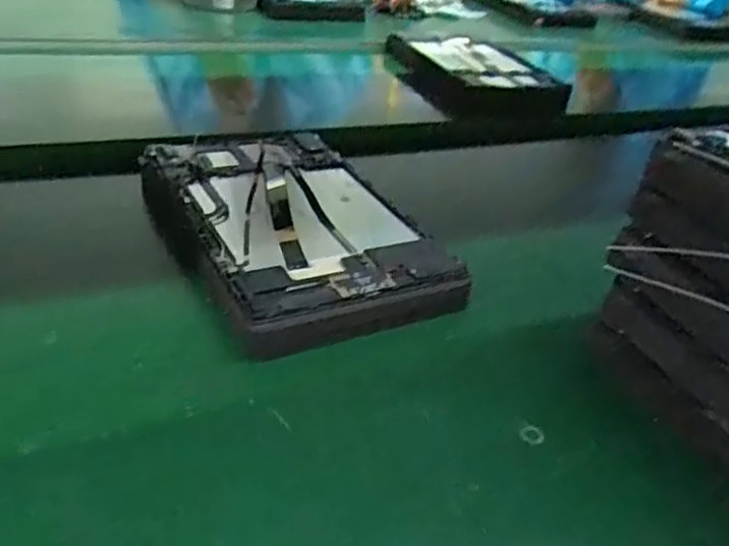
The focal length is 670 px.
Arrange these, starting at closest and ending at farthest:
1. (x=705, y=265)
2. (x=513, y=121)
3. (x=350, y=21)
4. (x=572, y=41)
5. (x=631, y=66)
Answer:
(x=705, y=265) < (x=513, y=121) < (x=350, y=21) < (x=572, y=41) < (x=631, y=66)

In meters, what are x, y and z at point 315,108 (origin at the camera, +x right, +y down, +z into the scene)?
(-0.094, -0.312, 1.269)

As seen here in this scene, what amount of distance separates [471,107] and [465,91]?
2.1cm

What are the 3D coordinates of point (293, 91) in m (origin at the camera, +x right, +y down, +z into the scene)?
(-0.134, -0.344, 1.268)

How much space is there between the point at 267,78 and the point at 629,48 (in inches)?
29.07

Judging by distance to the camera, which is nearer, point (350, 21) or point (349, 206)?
point (349, 206)

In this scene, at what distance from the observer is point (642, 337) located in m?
0.366

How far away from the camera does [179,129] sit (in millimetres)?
1299

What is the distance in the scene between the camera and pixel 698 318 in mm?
332

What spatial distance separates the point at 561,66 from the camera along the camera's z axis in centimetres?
156.1

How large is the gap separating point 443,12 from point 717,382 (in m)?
0.963

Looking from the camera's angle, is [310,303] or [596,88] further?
[596,88]

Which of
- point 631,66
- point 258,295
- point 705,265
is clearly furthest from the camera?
point 631,66

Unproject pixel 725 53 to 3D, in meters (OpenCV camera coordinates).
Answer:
(0.637, -0.387, 1.180)

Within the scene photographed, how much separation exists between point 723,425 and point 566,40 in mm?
1055

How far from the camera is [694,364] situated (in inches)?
13.33

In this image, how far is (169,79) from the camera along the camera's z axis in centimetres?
126.7

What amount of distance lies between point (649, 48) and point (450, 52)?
0.628 meters

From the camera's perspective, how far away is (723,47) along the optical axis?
117.0 cm

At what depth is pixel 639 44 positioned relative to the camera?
133.5 cm

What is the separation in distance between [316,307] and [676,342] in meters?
0.195

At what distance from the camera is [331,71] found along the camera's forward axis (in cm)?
124.5

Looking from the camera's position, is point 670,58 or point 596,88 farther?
point 596,88
